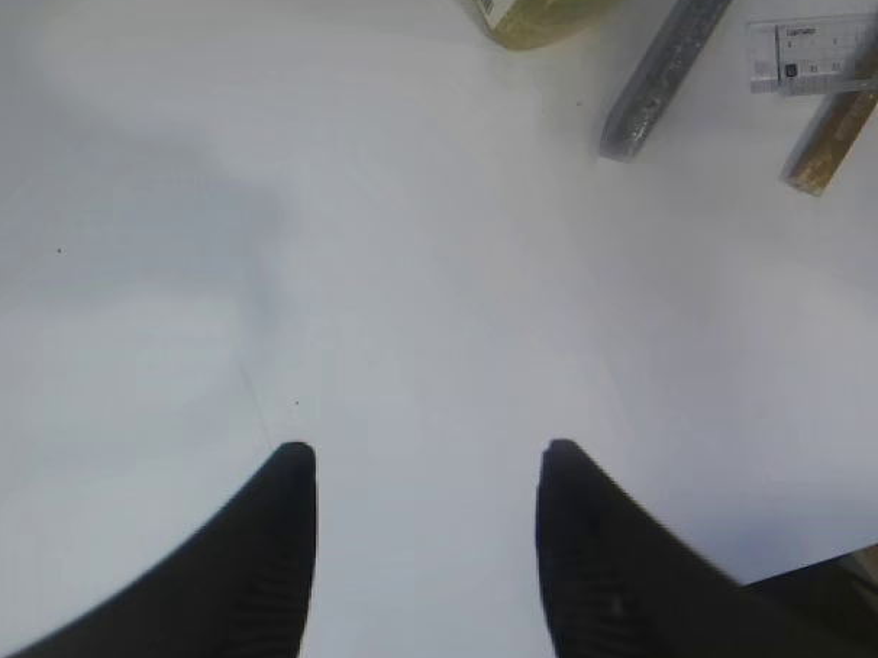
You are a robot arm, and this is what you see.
Straight-line range from the fingertips to the gold glue at column 836, row 136: 280 mm.
To line the gripper up with the grey glue at column 675, row 65, it needs to move 105 mm right.
